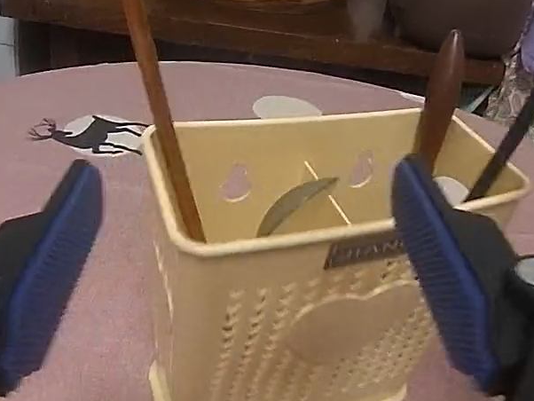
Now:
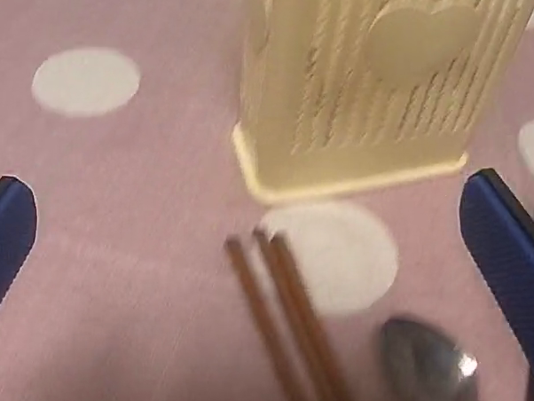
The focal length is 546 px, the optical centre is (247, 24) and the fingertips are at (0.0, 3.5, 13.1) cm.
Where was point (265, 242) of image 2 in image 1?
out of view
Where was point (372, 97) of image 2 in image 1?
[294, 371]
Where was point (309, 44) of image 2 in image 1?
[218, 345]
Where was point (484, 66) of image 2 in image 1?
[424, 325]
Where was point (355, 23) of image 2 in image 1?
[271, 324]
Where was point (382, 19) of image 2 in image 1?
[304, 316]
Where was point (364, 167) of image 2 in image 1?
out of view
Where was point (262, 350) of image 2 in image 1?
out of view
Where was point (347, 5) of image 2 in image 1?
[260, 313]
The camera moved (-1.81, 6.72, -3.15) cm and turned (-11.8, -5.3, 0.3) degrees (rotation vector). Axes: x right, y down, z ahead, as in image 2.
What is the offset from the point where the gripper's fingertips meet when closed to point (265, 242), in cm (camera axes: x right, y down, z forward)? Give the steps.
Same point in image 1: out of view, so can't triangulate
Depth by eye ≈ 24.2 cm
Right of the camera ≈ 0.8 cm
Down from the camera ≈ 10.2 cm
From the fingertips = (right, down, depth) − fingertips = (0.8, 10.2, 24.2) − (0.0, 3.5, 13.1) = (0.8, 6.7, 11.1) cm
Between the fingers? no
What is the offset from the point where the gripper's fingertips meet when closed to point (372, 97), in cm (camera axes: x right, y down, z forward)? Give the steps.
Same point in image 1: (294, 371)
Lens distortion: too large to triangulate
Depth by eye ≈ 24.4 cm
Right of the camera = (x − centre x) × depth ÷ focal length = (372 − 247) × 24.4 ÷ 546 = 5.6 cm
Down from the camera = (y − centre y) × depth ÷ focal length = (97 − 24) × 24.4 ÷ 546 = 3.3 cm
From the fingertips = (right, down, depth) − fingertips = (5.6, 3.3, 24.4) − (0.0, 3.5, 13.1) = (5.6, -0.2, 11.3) cm
Between the fingers? no
